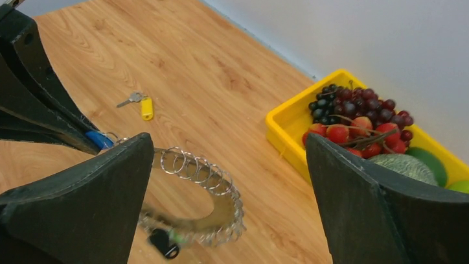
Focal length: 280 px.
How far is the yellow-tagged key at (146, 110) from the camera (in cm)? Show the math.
Actual span: about 4.5 cm
Opposite edges: (146, 97), (147, 120)
Apparent span = sqrt((147 - 146)^2 + (120 - 97)^2) = 23 px
Depth = focal length * actual span / apparent span = 280 * 4.5 / 23 = 54.8 cm
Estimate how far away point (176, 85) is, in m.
0.571
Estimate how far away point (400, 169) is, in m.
0.388
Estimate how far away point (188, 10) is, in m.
0.745
